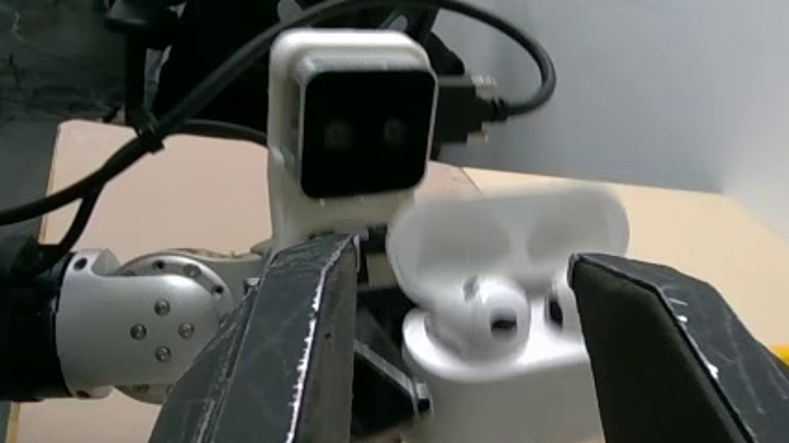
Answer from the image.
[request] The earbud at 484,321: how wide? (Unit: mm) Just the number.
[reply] 22
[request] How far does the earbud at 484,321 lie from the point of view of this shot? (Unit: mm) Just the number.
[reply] 163
